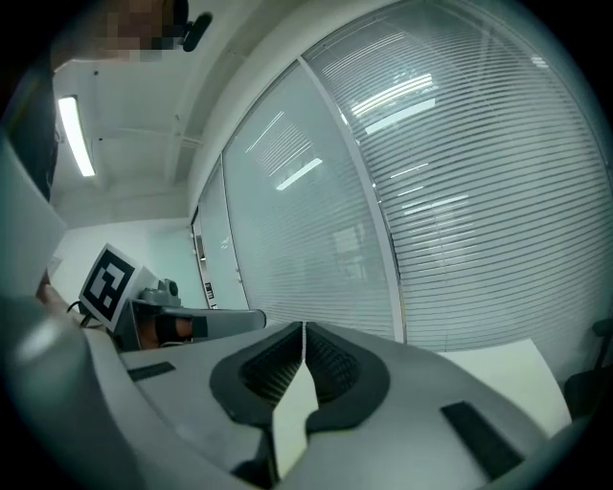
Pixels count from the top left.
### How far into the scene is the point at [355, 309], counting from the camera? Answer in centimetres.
53.2 centimetres.

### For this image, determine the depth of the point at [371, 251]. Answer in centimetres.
47.6 centimetres.

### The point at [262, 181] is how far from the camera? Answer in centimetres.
79.9 centimetres.

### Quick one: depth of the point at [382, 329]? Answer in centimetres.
46.6 centimetres.

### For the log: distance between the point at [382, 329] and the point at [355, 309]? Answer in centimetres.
12.9 centimetres.

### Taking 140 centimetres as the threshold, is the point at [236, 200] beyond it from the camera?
No.

